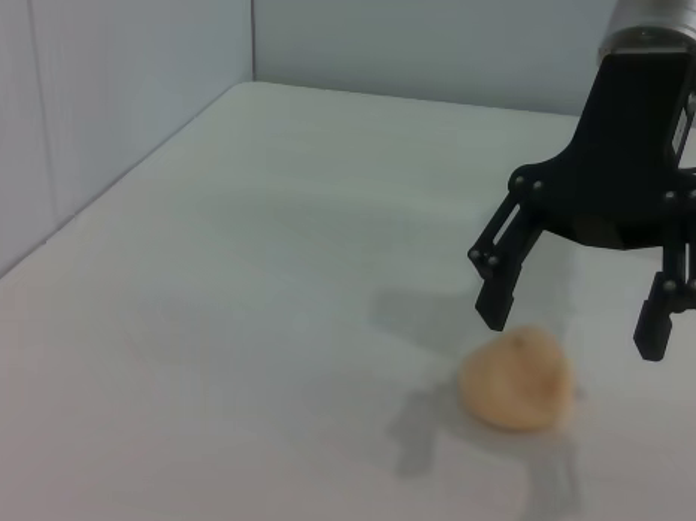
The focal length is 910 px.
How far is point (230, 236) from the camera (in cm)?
67.3
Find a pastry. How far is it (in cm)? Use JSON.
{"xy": [517, 381], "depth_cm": 49.6}
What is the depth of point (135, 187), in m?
0.742
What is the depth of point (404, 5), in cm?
92.3
